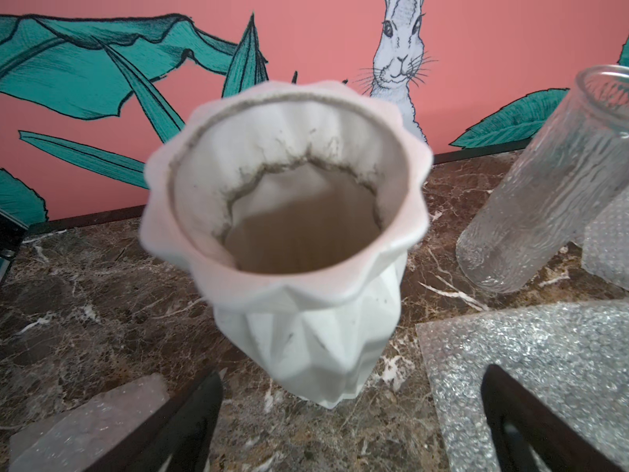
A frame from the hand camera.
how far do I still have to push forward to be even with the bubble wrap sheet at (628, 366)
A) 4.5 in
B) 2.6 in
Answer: A
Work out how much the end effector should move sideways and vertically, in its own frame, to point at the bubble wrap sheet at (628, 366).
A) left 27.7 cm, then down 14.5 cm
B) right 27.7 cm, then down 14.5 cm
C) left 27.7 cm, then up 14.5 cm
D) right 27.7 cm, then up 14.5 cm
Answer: B
